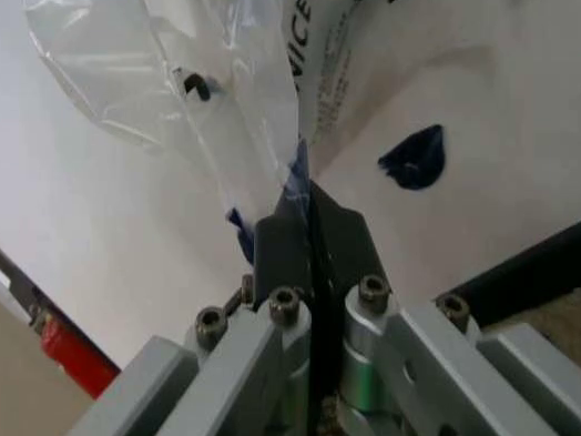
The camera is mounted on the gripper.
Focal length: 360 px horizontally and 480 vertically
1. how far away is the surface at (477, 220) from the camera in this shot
38.2 centimetres
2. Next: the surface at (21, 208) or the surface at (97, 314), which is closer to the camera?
The surface at (21, 208)
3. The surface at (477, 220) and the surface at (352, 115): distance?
15.3 centimetres
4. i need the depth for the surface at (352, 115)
35.9 centimetres
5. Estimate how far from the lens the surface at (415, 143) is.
36.2 centimetres
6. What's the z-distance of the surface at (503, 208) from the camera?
36.8 centimetres
